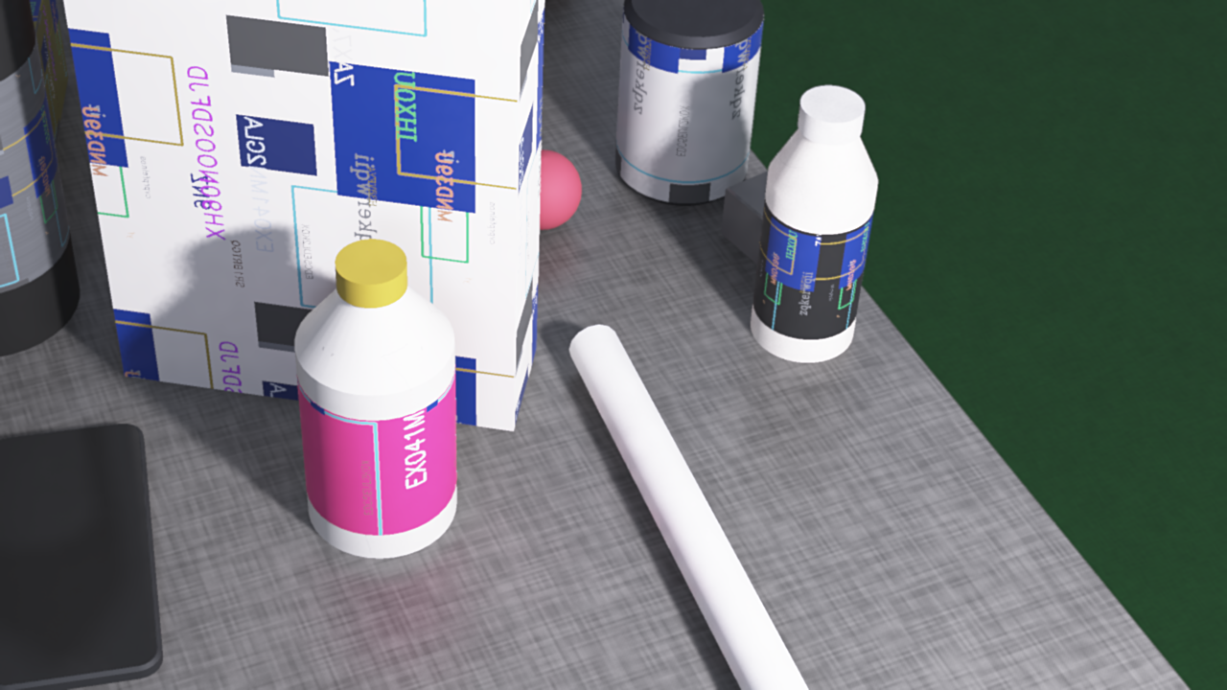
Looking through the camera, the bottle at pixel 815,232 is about 980 mm away.
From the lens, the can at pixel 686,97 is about 1073 mm away.
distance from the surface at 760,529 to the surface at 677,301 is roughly 163 mm
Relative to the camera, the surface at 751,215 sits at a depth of 1077 mm.
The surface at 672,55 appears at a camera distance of 1057 mm.
